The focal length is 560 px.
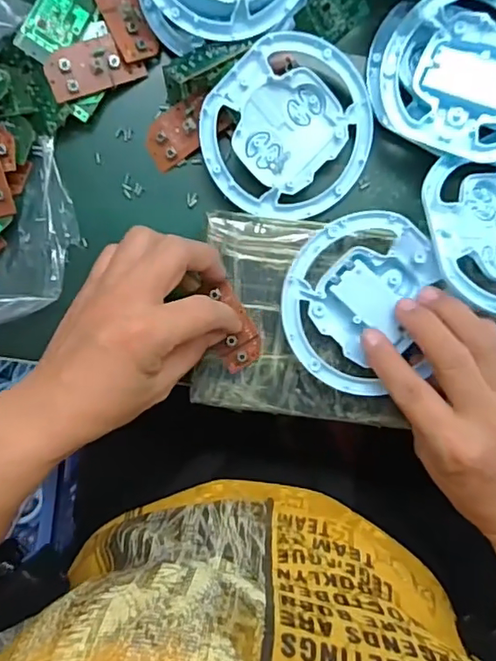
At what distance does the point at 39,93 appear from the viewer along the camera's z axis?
366 mm

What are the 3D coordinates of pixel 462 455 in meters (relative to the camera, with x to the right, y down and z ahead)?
(0.114, 0.066, 0.295)

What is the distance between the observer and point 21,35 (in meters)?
0.348

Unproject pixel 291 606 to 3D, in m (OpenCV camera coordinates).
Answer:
(0.021, 0.132, 0.259)

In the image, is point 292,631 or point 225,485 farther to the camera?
point 225,485

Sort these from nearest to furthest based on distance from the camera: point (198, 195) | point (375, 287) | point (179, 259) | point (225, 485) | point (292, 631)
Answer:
point (292, 631)
point (179, 259)
point (375, 287)
point (198, 195)
point (225, 485)

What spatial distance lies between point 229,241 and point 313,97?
0.103 metres

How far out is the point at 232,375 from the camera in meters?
0.358

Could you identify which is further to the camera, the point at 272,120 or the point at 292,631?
the point at 272,120

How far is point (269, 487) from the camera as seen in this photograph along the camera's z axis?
1.360 feet

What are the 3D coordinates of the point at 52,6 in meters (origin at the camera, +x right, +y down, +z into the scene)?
(-0.119, -0.197, 0.353)

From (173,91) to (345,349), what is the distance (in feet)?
0.649

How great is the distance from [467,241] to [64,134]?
263mm

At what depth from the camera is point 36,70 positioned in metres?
0.362

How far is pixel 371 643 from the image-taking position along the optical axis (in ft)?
0.794

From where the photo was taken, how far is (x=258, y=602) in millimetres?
254

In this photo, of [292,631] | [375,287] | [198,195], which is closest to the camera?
[292,631]

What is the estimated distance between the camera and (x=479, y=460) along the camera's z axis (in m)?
0.295

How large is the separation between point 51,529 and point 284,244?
1.901ft

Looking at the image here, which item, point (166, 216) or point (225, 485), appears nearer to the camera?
point (166, 216)

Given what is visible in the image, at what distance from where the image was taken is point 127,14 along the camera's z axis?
0.363m

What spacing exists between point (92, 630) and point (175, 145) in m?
0.286

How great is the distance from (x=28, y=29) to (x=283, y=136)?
167 millimetres
